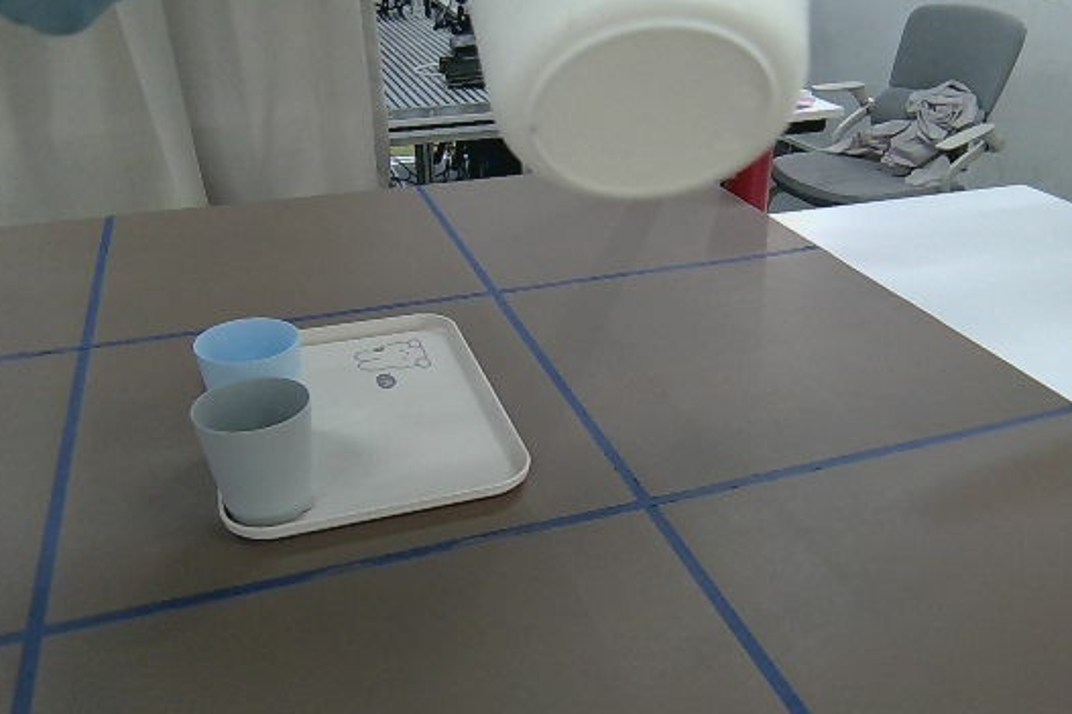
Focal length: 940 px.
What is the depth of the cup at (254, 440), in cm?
64.8
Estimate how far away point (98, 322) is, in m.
0.932
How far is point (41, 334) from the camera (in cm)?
90.9
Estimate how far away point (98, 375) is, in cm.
84.0
